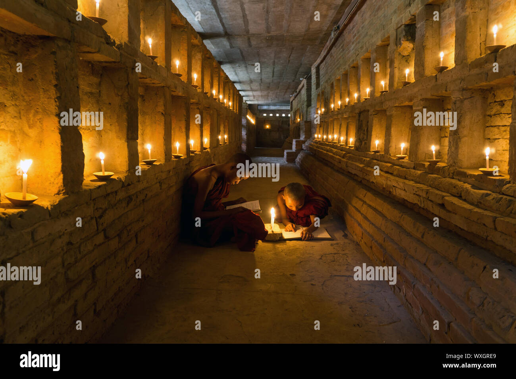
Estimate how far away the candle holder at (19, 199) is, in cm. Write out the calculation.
Edge pixels: (4, 196), (38, 197)
True size ≈ 24.0 cm
Size in the image = √((38 - 4)² + (197 - 196)²) = 34 px
Focal length ≈ 320 px
Distance from the camera = focal length × true size / size in the image = 320 × 24.0 / 34 = 225.9 cm
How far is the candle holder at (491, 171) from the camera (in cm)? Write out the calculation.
Edge pixels: (480, 171), (499, 169)
True size ≈ 21.0 cm
Size in the image = √((499 - 480)² + (171 - 169)²) = 19 px
Distance from the camera = focal length × true size / size in the image = 320 × 21.0 / 19 = 353.7 cm
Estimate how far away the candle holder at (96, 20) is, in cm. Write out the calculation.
Edge pixels: (88, 16), (103, 25)
True size ≈ 18.5 cm
Size in the image = √((103 - 88)² + (25 - 16)²) = 17 px
Distance from the camera = focal length × true size / size in the image = 320 × 18.5 / 17 = 348.2 cm
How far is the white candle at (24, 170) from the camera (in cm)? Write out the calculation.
Edge pixels: (29, 159), (22, 199)
True size ≈ 30.9 cm
Size in the image = √((29 - 22)² + (199 - 159)²) = 41 px
Distance from the camera = focal length × true size / size in the image = 320 × 30.9 / 41 = 241.2 cm
